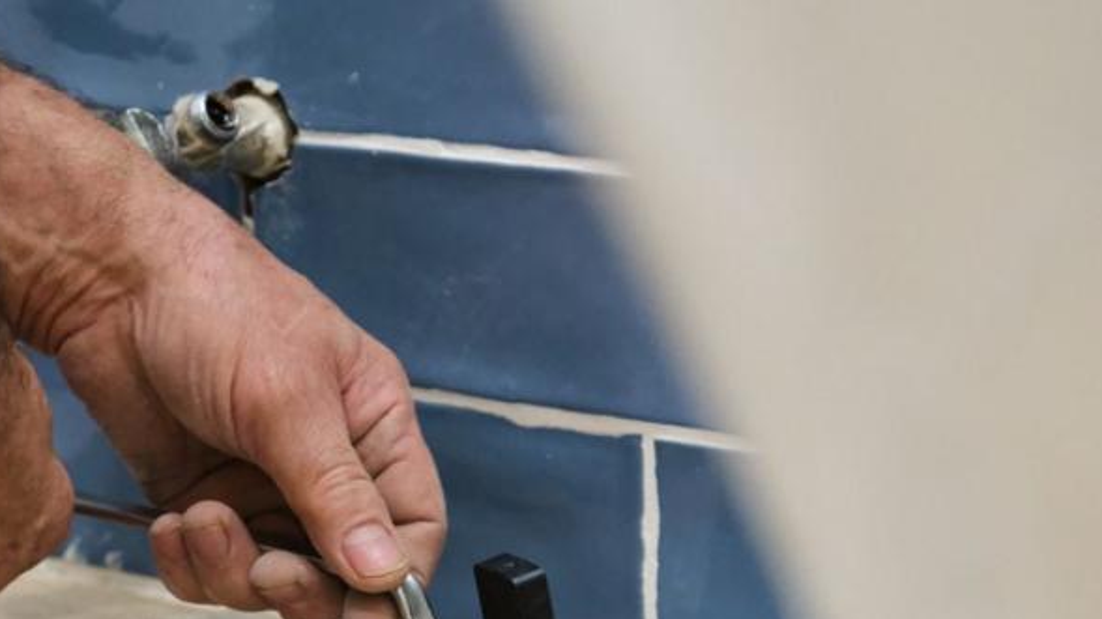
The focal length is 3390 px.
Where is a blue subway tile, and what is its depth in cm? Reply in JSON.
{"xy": [487, 517], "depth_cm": 99.7}
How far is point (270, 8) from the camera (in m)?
1.007
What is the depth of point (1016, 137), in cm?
51.0
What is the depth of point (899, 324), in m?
0.515
